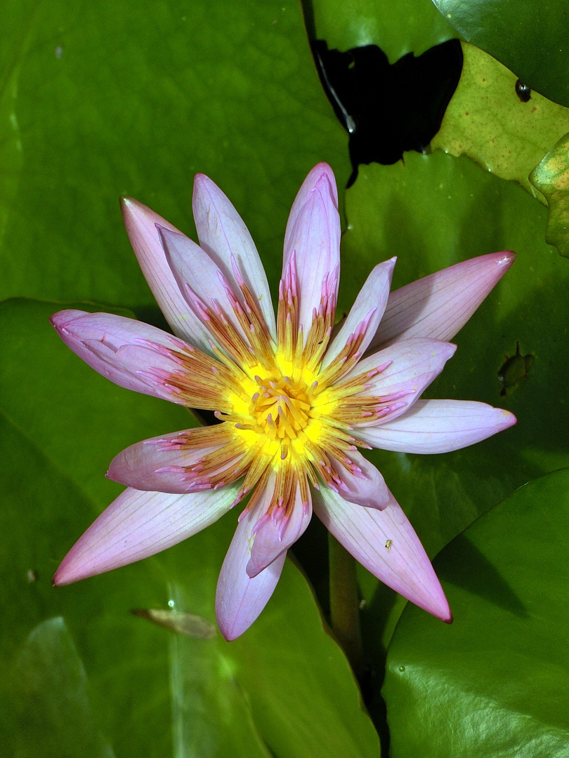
Query: the yellow center of flower at pixel (273, 399) broader than 0.1 m
[A] No [B] Yes
Result: A
Query: Would a 0.08 m slot accommodate the water lily flower at pixel (275, 399) widthwise?
[A] No [B] Yes
Result: A
Query: Not the length, the width: how wide is the pink petal at pixel (141, 529)?
[A] 0.017 m [B] 0.032 m
Result: A
Query: Wider than 0.04 m? I mean the flower center disc.
[A] Yes [B] No
Result: B
Query: How wide is the plant stem where the fingers would close on it? Answer in metres.
Result: 0.008 m.
